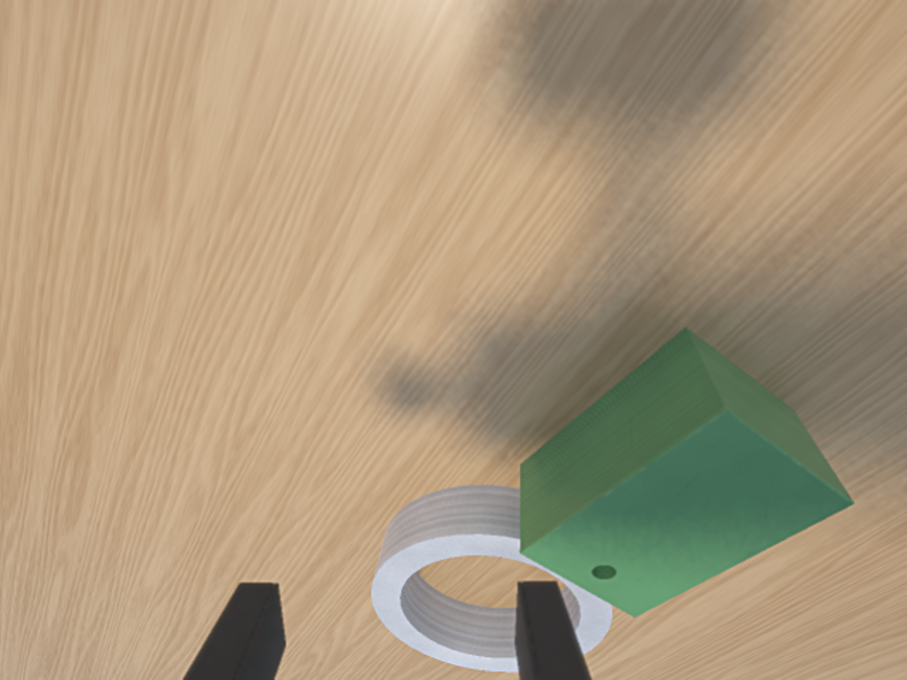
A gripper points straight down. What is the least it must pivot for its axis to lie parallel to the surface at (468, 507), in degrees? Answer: 0
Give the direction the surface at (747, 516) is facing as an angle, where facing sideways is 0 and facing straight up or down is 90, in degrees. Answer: 90
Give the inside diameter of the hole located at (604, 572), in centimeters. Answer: 0.8
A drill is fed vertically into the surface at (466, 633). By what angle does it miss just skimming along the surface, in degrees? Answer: 0
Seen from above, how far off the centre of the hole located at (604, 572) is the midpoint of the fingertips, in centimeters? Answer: 7.7
